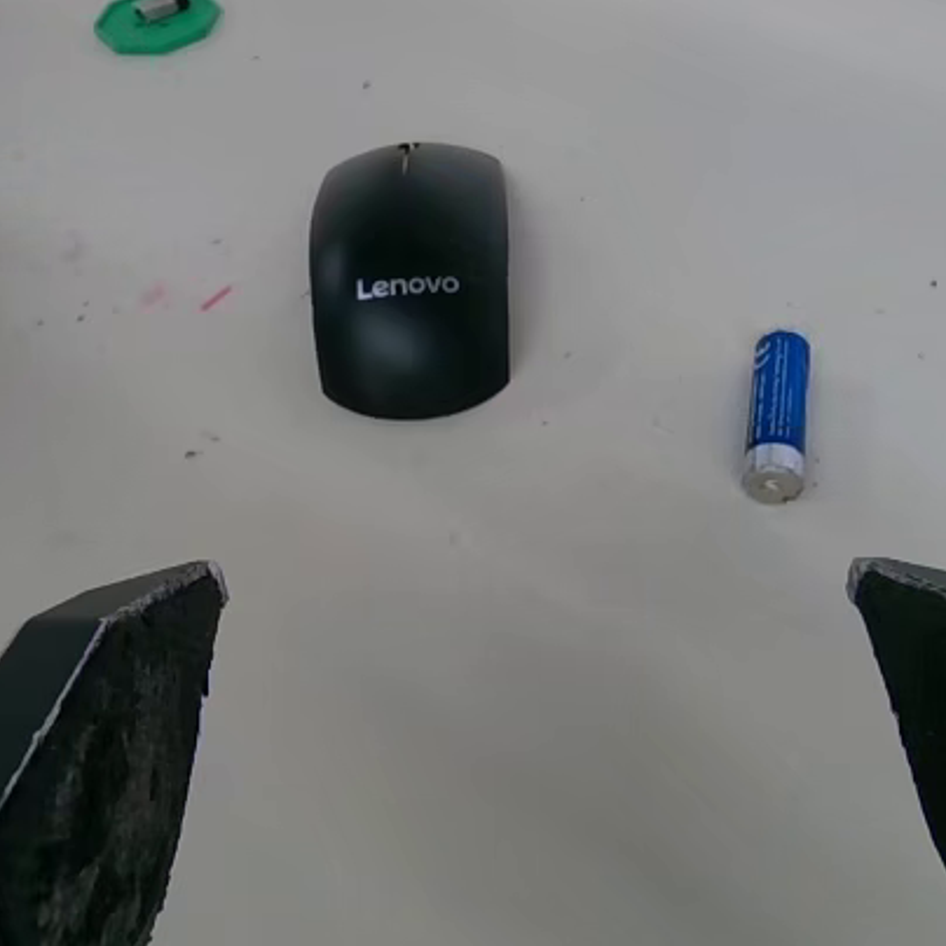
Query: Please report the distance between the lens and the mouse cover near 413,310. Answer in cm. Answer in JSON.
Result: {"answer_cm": 23}
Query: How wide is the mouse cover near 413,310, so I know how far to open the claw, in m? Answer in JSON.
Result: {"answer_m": 0.05}
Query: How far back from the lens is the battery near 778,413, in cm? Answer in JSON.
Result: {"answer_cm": 22}
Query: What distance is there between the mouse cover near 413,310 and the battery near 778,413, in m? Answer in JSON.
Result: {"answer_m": 0.09}
